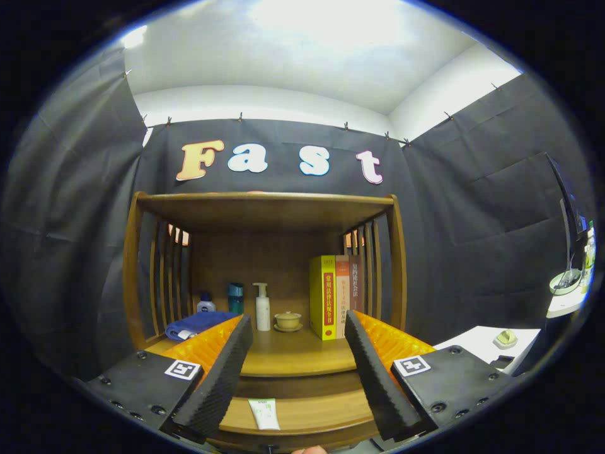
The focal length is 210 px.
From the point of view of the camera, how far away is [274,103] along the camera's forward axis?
1.746m

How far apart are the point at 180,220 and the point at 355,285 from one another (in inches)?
20.88

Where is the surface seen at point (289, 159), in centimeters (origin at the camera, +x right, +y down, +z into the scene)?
(-8.4, -50.9, 129.7)

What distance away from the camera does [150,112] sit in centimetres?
133.7

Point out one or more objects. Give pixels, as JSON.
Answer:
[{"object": "tube", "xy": [265, 413]}]

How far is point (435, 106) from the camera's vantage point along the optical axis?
145.7 centimetres

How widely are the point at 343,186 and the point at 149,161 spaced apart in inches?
53.65

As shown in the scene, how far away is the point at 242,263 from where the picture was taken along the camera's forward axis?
698mm

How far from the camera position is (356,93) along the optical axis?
2.055m

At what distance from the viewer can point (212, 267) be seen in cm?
68.2

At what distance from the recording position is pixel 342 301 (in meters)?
0.524

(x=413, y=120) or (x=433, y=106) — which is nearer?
(x=433, y=106)

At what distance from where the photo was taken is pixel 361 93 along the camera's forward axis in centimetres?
204.4

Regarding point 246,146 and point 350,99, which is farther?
point 350,99

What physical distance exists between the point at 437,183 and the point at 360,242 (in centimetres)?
123.8

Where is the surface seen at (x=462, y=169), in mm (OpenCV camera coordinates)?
(1172, -502, 1121)

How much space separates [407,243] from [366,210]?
99.3 centimetres

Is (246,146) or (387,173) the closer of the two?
(246,146)
